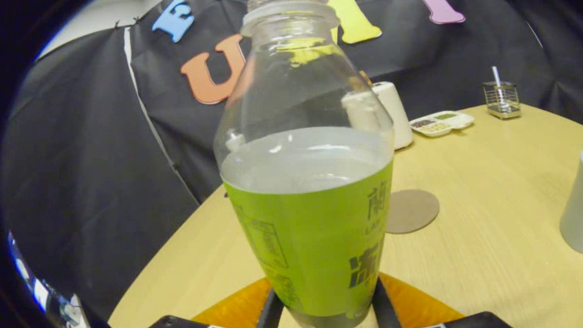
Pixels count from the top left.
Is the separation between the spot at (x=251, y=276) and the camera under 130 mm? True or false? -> false
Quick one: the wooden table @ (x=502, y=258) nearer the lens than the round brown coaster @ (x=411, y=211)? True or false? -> true
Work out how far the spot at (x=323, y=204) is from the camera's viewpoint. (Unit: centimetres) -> 6.1 cm
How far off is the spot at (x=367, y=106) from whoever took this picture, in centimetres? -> 6.6 cm
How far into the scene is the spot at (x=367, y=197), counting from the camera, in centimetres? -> 6.5 cm
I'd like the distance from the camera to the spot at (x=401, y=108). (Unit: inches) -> 16.3 in
